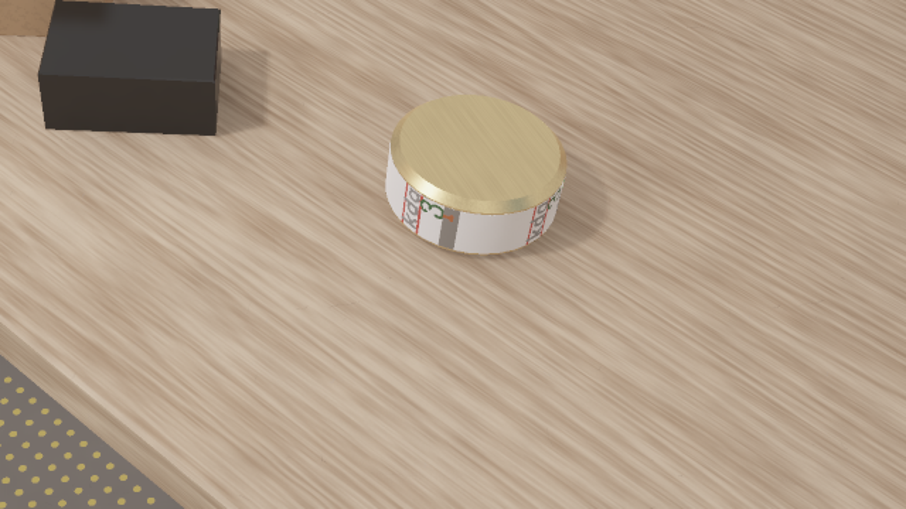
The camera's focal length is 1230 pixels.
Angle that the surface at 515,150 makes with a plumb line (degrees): 90°
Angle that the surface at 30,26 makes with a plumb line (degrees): 0°
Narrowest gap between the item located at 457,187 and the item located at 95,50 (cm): 9cm
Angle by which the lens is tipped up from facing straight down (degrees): 45°
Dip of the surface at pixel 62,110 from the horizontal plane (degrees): 90°
